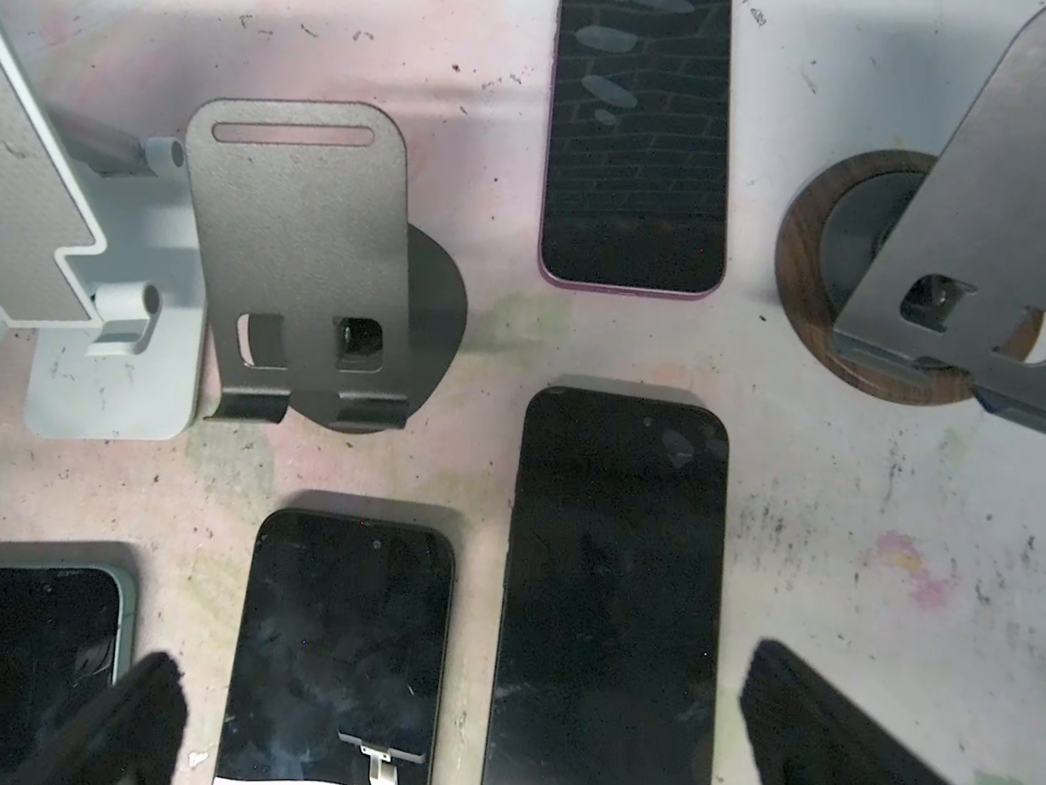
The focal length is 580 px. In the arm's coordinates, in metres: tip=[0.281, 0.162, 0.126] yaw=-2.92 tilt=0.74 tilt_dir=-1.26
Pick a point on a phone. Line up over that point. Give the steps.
Phone: at (608, 637)
Going straight down, the gripper lands at: (474, 589)
Offset right in the image ~ 0.044 m
Offset up in the image ~ -0.013 m
Image right, in the arm's axes = (cos(yaw), sin(yaw)) = (cos(-2.92), sin(-2.92)) = (-0.976, -0.220)
Image up, in the arm's axes = (-sin(yaw), cos(yaw)) = (0.220, -0.976)
Move = offset right * image right + offset up * image up = 0.044 * (-0.976, -0.220) + (-0.013) * (0.220, -0.976) = (-0.046, 0.003) m
New position = tip + move = (0.281, 0.162) + (-0.046, 0.003) = (0.235, 0.165) m
Distance to move = sqrt((-0.046)**2 + 0.003**2) = 0.046 m
Lined up before the move (within 0.02 m)? 0.046 >= 0.02, so no
